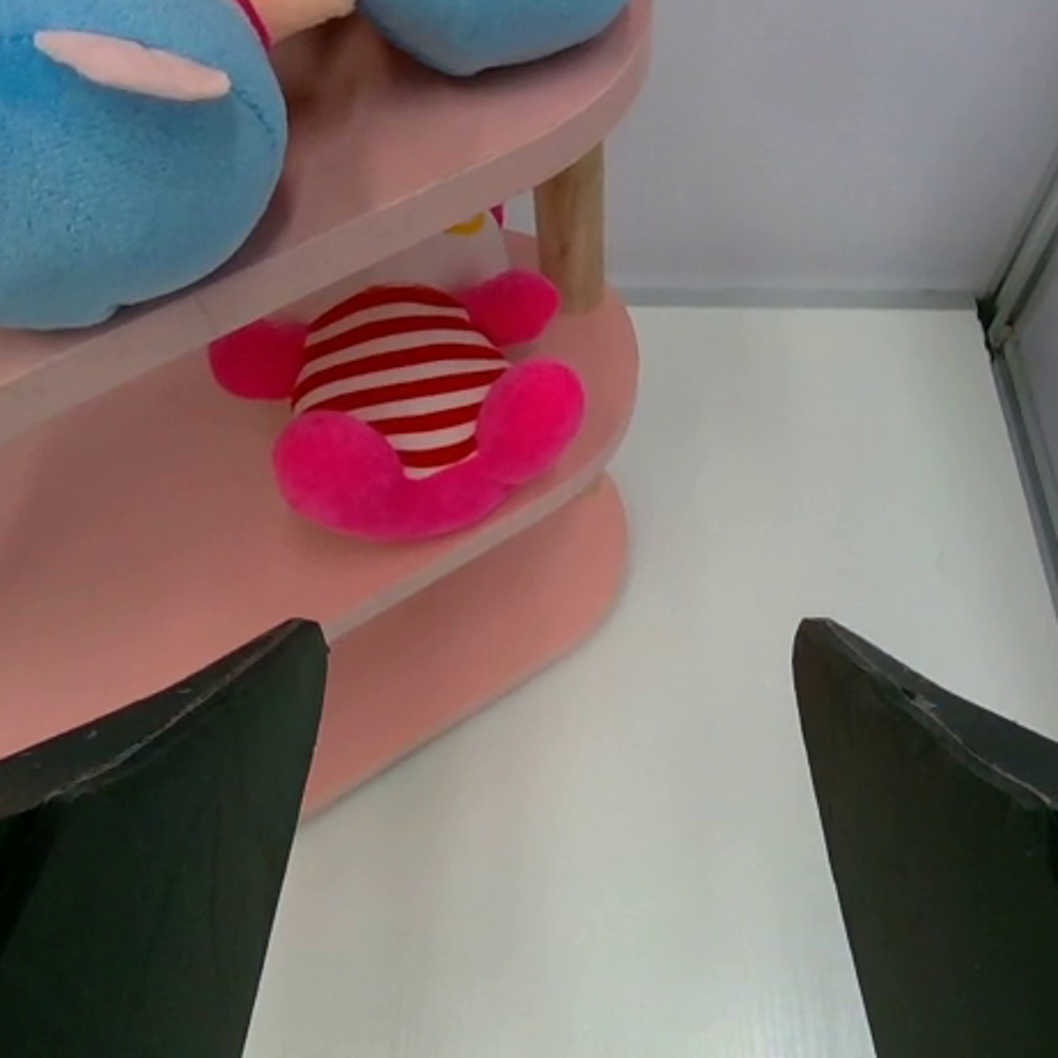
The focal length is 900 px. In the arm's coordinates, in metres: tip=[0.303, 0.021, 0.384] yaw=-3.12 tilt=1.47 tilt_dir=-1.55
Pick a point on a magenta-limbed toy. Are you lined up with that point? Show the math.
Magenta-limbed toy: at (409, 407)
Going straight down, the gripper lands at: (585, 961)
Gap right in the image ≈ -0.059 m
Gap up in the image ≈ 0.147 m
Image right, in the arm's axes = (cos(yaw), sin(yaw)) = (cos(-3.12), sin(-3.12)) = (-1.000, -0.022)
Image up, in the arm's axes = (-sin(yaw), cos(yaw)) = (0.022, -1.000)
Move = gap right · image right + gap up · image up = -0.059 · (-1.000, -0.022) + 0.147 · (0.022, -1.000) = (0.062, -0.146) m
New position = tip + move = (0.303, 0.021) + (0.062, -0.146) = (0.365, -0.125) m
Length of the move = √(0.062² + (-0.146)²) = 0.159 m
Lined up (within 0.02 m)? 0.159 ≥ 0.02, so no
